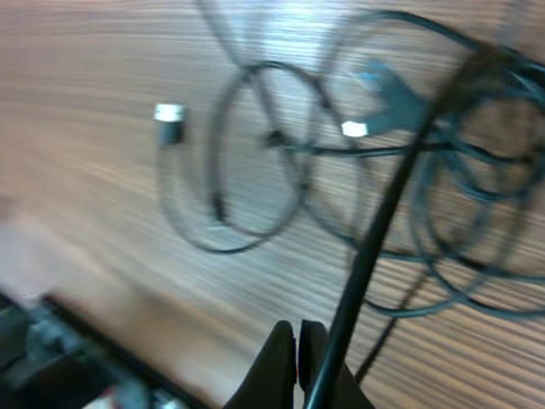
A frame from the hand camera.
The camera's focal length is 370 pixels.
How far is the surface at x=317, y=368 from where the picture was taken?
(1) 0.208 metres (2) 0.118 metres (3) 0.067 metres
(3) 0.067 metres
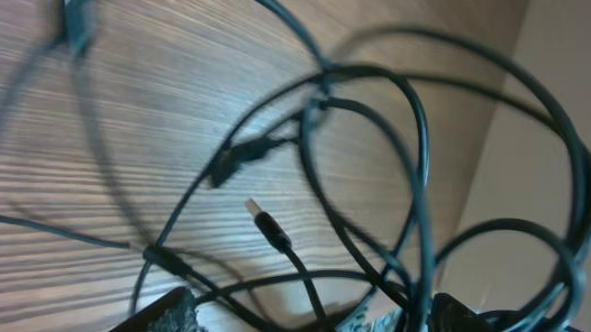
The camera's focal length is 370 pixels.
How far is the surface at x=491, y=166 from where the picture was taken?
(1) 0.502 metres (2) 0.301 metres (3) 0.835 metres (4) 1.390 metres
(3) 0.835 metres
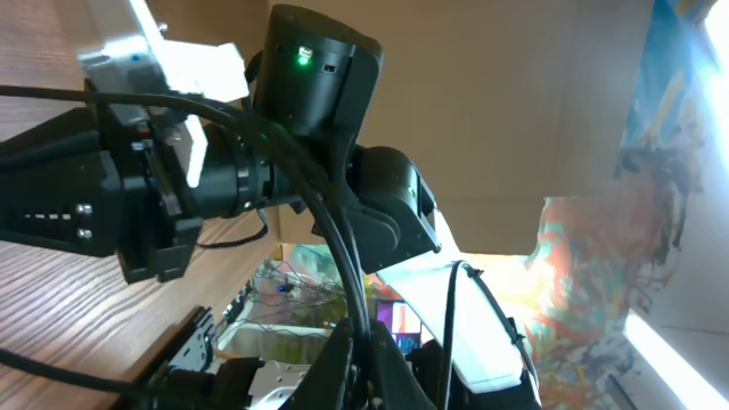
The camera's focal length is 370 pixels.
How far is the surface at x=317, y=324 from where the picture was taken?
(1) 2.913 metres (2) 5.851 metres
(1) 2.913 metres
